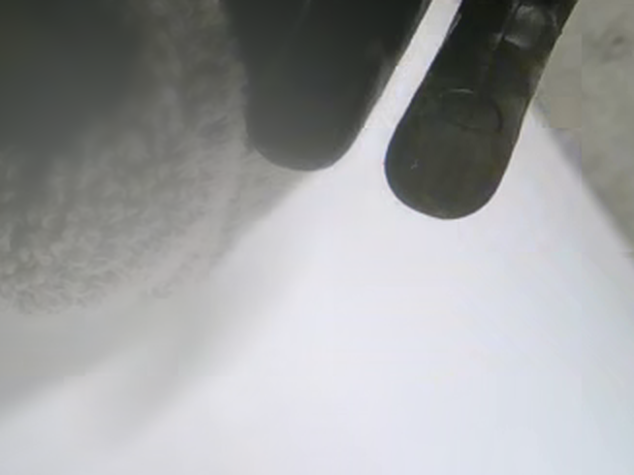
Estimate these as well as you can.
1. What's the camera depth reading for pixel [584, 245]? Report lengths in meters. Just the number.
0.538
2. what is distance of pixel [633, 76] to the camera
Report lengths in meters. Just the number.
0.616
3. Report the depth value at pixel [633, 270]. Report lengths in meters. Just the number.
0.603
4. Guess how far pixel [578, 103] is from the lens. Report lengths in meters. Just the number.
0.635
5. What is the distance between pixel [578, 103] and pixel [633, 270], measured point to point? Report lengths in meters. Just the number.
0.136
